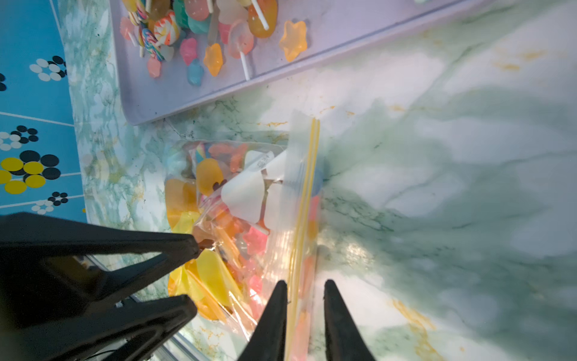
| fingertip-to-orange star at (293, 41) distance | 5.1 in. |
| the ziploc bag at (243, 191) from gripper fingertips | 2.7 in. |
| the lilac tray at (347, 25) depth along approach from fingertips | 2.8 in. |
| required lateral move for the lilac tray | Right. |
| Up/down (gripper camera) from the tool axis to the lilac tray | Up. |
